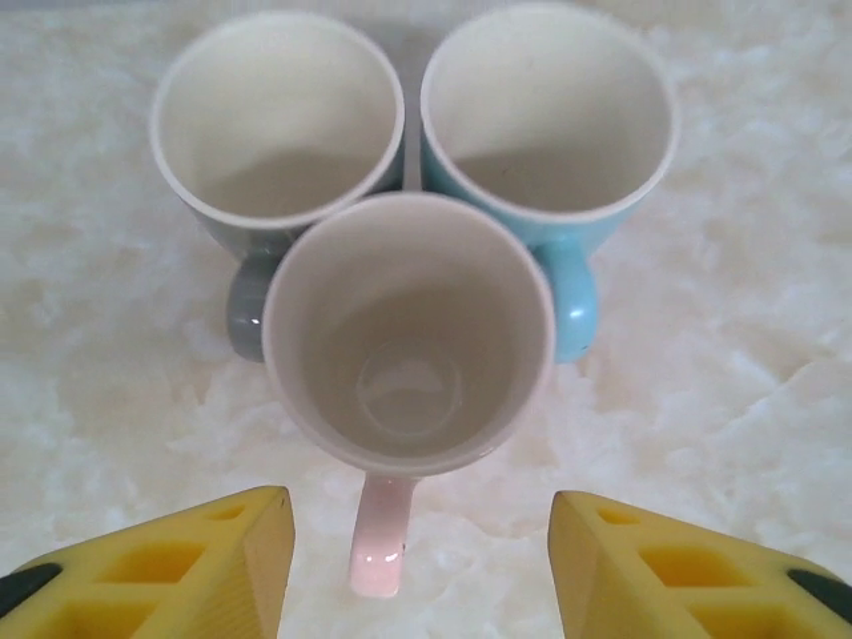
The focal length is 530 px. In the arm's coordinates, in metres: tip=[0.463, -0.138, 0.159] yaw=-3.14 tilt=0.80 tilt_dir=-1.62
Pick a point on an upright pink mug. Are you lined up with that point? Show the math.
Upright pink mug: at (406, 334)
Spot straight below the gripper: (410, 513)
Offset right in the image ~ 0.000 m
Offset up in the image ~ 0.078 m
Image right, in the arm's axes = (cos(yaw), sin(yaw)) = (cos(-3.14), sin(-3.14)) = (-1.000, -0.002)
Image up, in the arm's axes = (-sin(yaw), cos(yaw)) = (0.002, -1.000)
Move = offset right * image right + offset up * image up = 0.000 * (-1.000, -0.002) + 0.078 * (0.002, -1.000) = (0.000, -0.078) m
New position = tip + move = (0.463, -0.138) + (0.000, -0.078) = (0.463, -0.216) m
Distance to move = sqrt(0.000**2 + (-0.078)**2) = 0.078 m
Lined up (within 0.02 m)? 0.078 >= 0.02, so no
